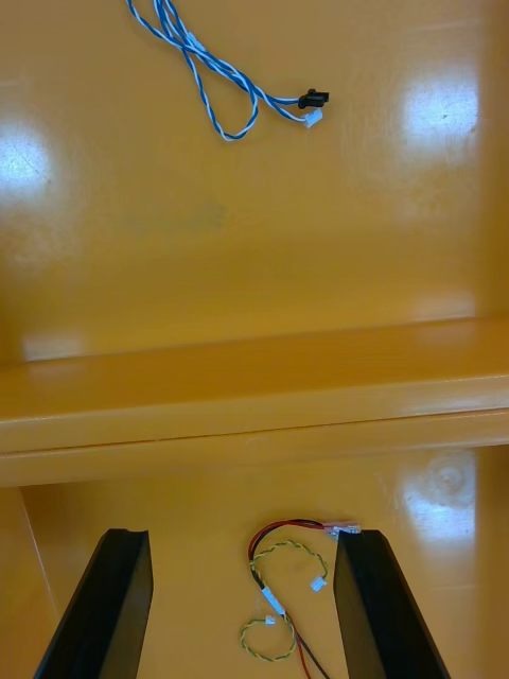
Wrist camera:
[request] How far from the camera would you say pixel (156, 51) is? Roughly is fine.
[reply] 19 cm.
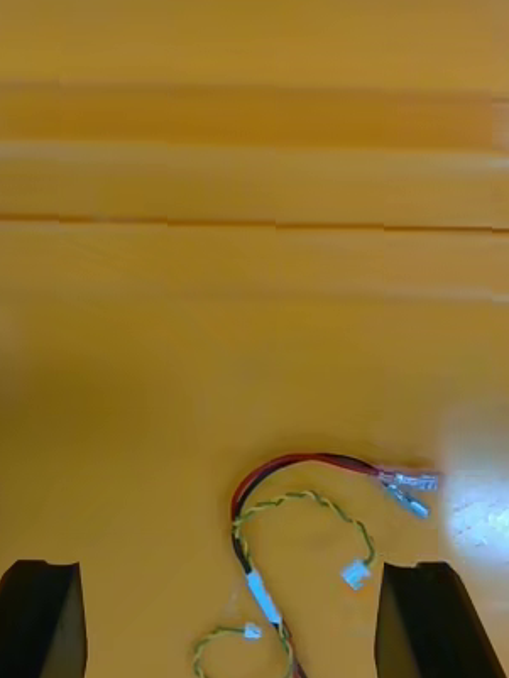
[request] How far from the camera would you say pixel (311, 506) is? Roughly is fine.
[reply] 24 cm.
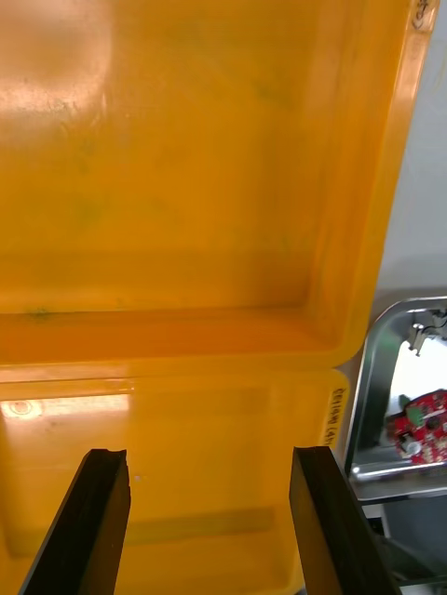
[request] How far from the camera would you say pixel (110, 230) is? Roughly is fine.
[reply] 28 cm.
